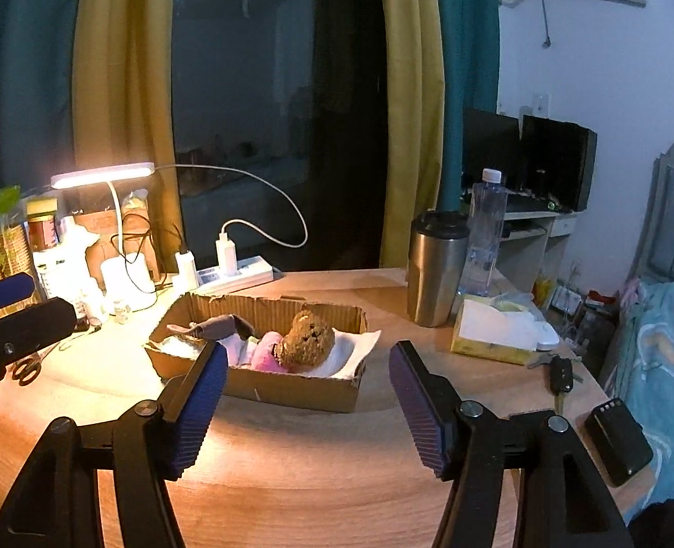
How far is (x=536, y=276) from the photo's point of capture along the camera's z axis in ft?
4.808

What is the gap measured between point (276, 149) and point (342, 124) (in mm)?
250

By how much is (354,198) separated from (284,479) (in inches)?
36.97

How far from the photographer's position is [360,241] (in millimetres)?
1138

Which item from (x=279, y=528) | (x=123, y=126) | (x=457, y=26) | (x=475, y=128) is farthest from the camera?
(x=475, y=128)

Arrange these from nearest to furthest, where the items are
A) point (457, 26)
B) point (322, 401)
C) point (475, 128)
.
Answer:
point (322, 401)
point (457, 26)
point (475, 128)

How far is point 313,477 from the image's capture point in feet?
0.863

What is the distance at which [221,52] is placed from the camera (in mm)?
717

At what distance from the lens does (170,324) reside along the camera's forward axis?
14.85 inches

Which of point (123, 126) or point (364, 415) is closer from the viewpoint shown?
point (364, 415)

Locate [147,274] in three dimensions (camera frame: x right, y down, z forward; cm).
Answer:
(-36.0, 0.4, 52.8)

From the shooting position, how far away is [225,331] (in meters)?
0.358

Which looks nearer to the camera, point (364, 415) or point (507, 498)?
point (507, 498)

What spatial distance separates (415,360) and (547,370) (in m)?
0.403

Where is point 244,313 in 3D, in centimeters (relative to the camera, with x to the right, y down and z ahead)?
(-13.0, 5.6, 42.9)

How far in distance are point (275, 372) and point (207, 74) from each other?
84.4 centimetres

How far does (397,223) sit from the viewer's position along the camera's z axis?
1028mm

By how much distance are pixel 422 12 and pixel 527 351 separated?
99.1 centimetres

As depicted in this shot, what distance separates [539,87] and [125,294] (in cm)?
222.8

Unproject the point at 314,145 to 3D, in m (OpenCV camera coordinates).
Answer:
(-0.069, -0.425, 0.986)

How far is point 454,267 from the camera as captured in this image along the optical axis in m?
0.427

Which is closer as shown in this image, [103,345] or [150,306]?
[103,345]

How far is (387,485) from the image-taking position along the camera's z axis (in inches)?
10.01
